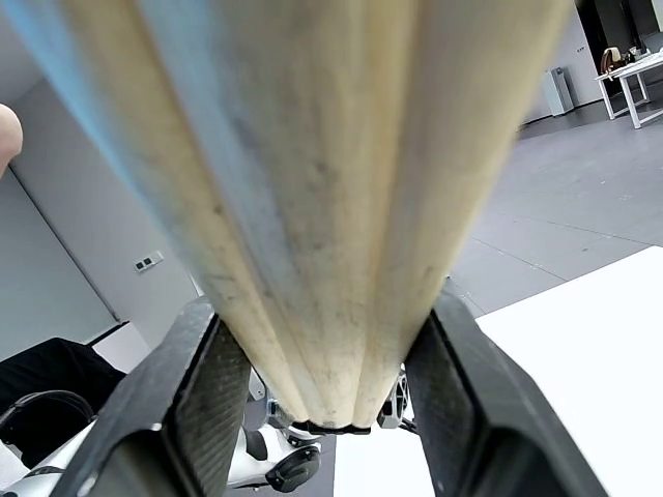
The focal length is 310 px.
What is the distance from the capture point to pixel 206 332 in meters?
0.065

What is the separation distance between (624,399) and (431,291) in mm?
502

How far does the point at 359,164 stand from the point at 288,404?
8.4 centimetres

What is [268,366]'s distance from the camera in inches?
3.14

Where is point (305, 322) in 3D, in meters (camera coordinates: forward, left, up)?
(0.064, 0.005, -0.011)

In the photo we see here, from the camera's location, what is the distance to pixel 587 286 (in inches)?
23.81

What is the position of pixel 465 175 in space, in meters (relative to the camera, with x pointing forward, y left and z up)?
(0.045, -0.019, 0.013)

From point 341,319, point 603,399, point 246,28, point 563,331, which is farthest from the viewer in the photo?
point 563,331

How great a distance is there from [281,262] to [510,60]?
0.042 meters

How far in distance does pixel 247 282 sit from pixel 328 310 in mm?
17

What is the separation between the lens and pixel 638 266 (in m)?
0.583

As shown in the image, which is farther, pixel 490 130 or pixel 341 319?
pixel 341 319

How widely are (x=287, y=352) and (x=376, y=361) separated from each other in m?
0.022

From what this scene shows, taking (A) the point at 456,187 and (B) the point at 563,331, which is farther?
(B) the point at 563,331

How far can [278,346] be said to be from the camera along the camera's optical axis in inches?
2.89

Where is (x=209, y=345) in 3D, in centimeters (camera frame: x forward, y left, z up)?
(6.3, 2.4, -1.5)

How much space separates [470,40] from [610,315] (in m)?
0.664

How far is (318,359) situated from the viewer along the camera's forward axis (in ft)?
0.244

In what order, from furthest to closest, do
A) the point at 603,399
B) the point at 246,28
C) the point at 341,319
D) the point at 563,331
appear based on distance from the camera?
the point at 563,331 → the point at 603,399 → the point at 341,319 → the point at 246,28

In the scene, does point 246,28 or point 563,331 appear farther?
point 563,331

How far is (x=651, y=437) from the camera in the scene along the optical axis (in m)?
0.334

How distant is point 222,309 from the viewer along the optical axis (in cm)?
6.4

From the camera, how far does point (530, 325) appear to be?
588 mm
